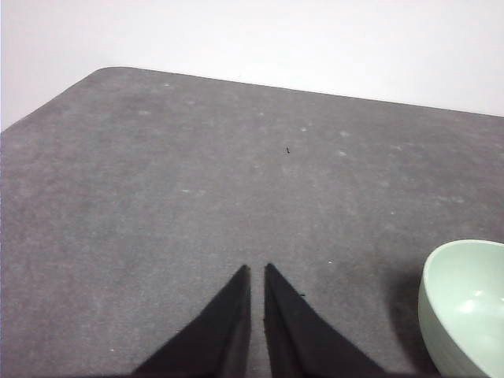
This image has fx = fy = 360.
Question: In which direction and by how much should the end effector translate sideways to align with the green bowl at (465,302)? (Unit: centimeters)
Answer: right: 15.6 cm

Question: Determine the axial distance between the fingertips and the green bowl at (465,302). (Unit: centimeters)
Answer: approximately 12.0 cm

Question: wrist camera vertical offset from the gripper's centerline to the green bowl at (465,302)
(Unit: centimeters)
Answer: down: 10.5 cm

